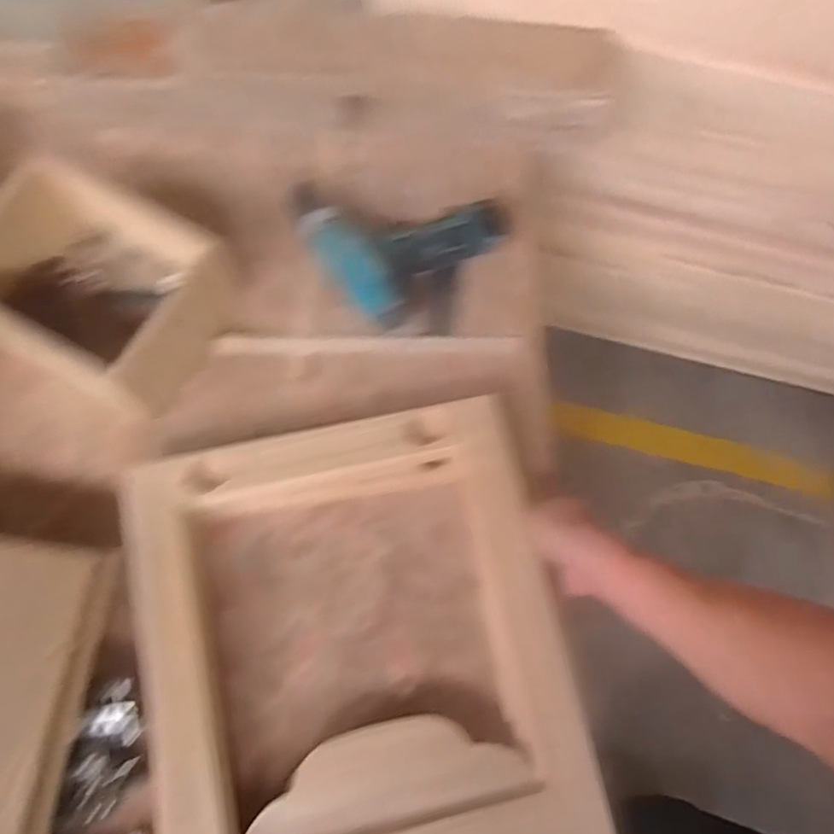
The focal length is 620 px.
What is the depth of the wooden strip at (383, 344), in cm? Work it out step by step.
Opposite edges: (213, 344), (518, 344)
Physical size ≈ 31.6 cm
Size in the image = 518 - 213 = 305 px
Distance = focal length · physical size / size in the image = 620 · 31.6 / 305 = 64.2 cm
